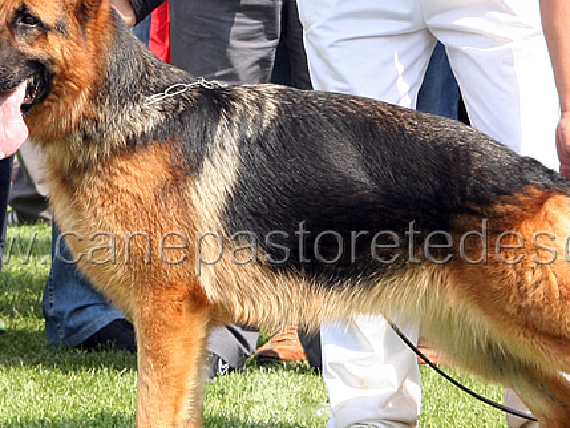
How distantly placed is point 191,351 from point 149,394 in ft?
0.62

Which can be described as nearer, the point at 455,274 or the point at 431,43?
the point at 455,274

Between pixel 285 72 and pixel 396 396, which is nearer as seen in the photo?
pixel 396 396

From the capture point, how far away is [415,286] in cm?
618

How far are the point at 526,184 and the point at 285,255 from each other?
787mm

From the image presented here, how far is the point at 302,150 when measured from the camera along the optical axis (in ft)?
20.8

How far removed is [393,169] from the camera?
6147 millimetres

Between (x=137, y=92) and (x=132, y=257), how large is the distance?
1.84 feet

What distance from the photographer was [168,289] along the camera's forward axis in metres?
6.18

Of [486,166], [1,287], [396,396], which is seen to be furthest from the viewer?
[1,287]

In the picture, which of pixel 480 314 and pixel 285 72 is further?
pixel 285 72

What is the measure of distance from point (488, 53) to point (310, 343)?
3177 mm

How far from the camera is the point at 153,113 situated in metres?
6.38

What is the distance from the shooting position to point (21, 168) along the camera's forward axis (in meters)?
16.8

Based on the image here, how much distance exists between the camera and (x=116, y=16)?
645 cm

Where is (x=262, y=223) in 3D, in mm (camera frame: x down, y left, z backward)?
(30, 69, -6339)

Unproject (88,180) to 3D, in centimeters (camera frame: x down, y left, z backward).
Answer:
(-10, 59, -626)

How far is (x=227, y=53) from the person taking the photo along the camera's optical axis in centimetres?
948

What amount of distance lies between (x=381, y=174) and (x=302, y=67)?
4.08m

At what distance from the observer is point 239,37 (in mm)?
9507

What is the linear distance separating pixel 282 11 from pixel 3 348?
219cm

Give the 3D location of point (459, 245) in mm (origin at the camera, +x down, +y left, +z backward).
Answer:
(90, -503, -5977)

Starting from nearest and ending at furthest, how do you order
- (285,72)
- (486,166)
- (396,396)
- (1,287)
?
1. (486,166)
2. (396,396)
3. (285,72)
4. (1,287)
